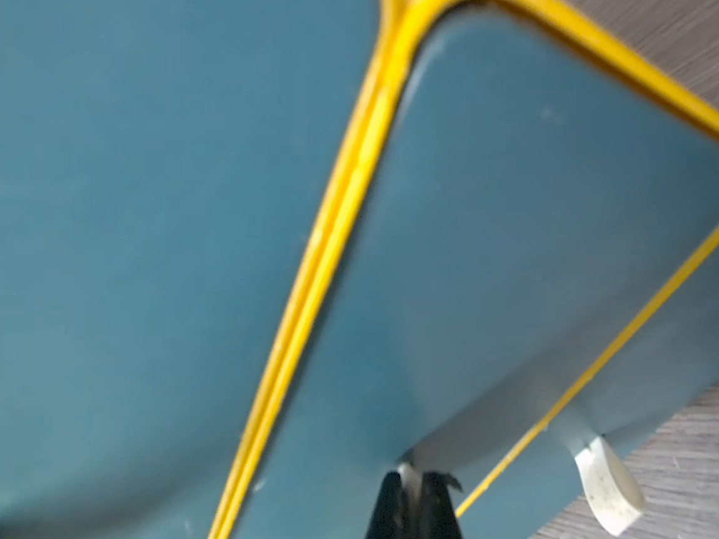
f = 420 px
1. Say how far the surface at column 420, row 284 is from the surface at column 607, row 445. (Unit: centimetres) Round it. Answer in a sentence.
The segment joining the surface at column 420, row 284 and the surface at column 607, row 445 has a length of 11 cm.
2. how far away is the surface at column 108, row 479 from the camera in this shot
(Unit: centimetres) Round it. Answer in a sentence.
The estimated depth of the surface at column 108, row 479 from the camera is 8 cm.
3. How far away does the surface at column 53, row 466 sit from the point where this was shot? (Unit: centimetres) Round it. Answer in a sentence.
From the lens, the surface at column 53, row 466 is about 7 cm away.
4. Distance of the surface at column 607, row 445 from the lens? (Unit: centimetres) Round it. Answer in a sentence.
Measured from the camera, the surface at column 607, row 445 is 13 cm away.
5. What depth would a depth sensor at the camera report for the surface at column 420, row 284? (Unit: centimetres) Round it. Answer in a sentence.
Seen from the camera, the surface at column 420, row 284 lies at a depth of 6 cm.
